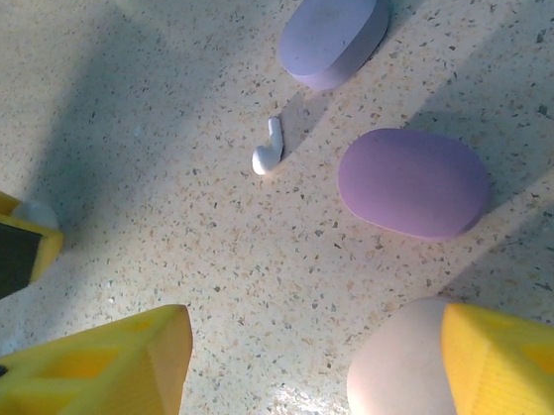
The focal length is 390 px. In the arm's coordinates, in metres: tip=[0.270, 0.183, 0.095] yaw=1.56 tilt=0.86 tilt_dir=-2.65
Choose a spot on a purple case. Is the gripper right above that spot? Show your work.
Purple case: at (414, 182)
Where the gripper would land: (394, 310)
Gap right in the picture ≈ 0.013 m
Gap up in the picture ≈ 0.046 m
Picture right, in the arm's axes = (cos(yaw), sin(yaw)) = (cos(1.56), sin(1.56)) = (0.011, 1.000)
Picture up, in the arm's axes = (-sin(yaw), cos(yaw)) = (-1.000, 0.011)
Move = gap right · picture right + gap up · picture up = 0.013 · (0.011, 1.000) + 0.046 · (-1.000, 0.011) = (-0.046, 0.014) m
New position = tip + move = (0.270, 0.183) + (-0.046, 0.014) = (0.224, 0.197) m
Distance to move = √((-0.046)² + 0.014²) = 0.048 m
Lined up (within 0.02 m)? 0.048 ≥ 0.02, so no
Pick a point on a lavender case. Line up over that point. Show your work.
Lavender case: at (333, 24)
Where the gripper would land: (394, 310)
Gap right in the picture ≈ -0.018 m
Gap up in the picture ≈ 0.127 m
Picture right, in the arm's axes = (cos(yaw), sin(yaw)) = (cos(1.56), sin(1.56)) = (0.011, 1.000)
Picture up, in the arm's axes = (-sin(yaw), cos(yaw)) = (-1.000, 0.011)
Move = gap right · picture right + gap up · picture up = -0.018 · (0.011, 1.000) + 0.127 · (-1.000, 0.011) = (-0.127, -0.017) m
New position = tip + move = (0.270, 0.183) + (-0.127, -0.017) = (0.143, 0.166) m
Distance to move = √((-0.127)² + (-0.017)²) = 0.128 m
Already lined up (within 0.02 m)? 0.128 ≥ 0.02, so no
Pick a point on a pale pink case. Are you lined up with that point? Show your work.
Pale pink case: at (397, 370)
Where the gripper would land: (394, 310)
Gap right in the picture ≈ 0.001 m
Gap up in the picture ≈ -0.020 m
Picture right, in the arm's axes = (cos(yaw), sin(yaw)) = (cos(1.56), sin(1.56)) = (0.011, 1.000)
Picture up, in the arm's axes = (-sin(yaw), cos(yaw)) = (-1.000, 0.011)
Move = gap right · picture right + gap up · picture up = 0.001 · (0.011, 1.000) + (-0.020) · (-1.000, 0.011) = (0.020, 0.001) m
New position = tip + move = (0.270, 0.183) + (0.020, 0.001) = (0.290, 0.184) m
Distance to move = √(0.020² + 0.001²) = 0.02002 m
Lined up (within 0.02 m)? 0.02002 ≥ 0.02, so no
